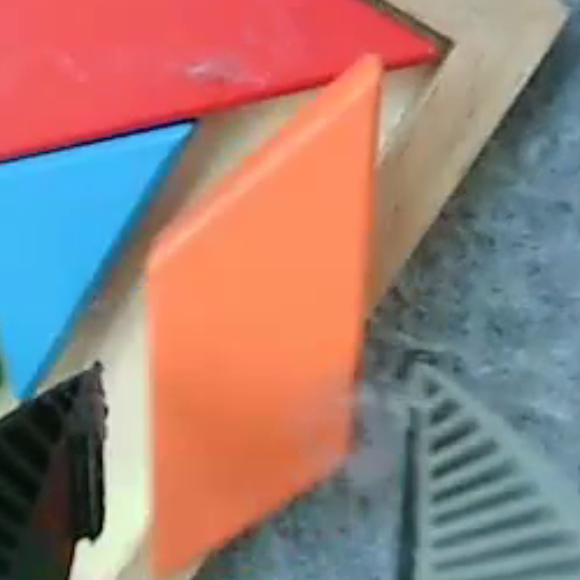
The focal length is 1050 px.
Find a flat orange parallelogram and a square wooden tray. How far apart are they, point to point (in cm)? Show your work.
Flat orange parallelogram: at (262, 303), depth ≈ 11.9 cm
Square wooden tray: at (490, 40), depth ≈ 12.5 cm
Gap across the image ≈ 4.1 cm
Depth gap = 12.5 - 11.9 = 0.6 cm
Total distance = sqrt(gap across the image^2 + depth gap^2) = sqrt(4.1^2 + 0.6^2) = 4.1 cm
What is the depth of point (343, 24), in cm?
12.7
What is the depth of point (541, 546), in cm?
9.1
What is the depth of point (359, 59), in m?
0.12
